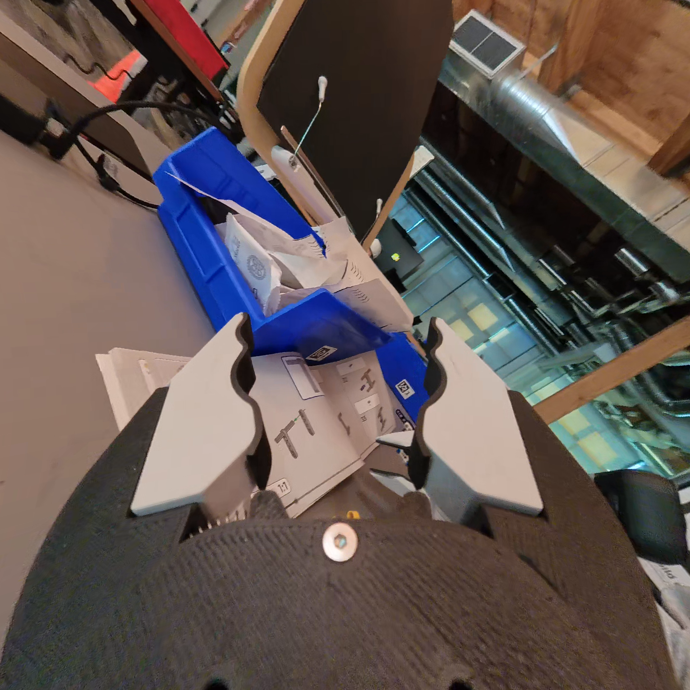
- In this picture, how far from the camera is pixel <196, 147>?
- 27.7 centimeters.
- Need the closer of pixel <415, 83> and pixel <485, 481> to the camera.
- Pixel <485, 481>.
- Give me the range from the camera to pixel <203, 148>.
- 28.1 centimeters.
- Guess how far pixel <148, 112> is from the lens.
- 293.7 centimeters.
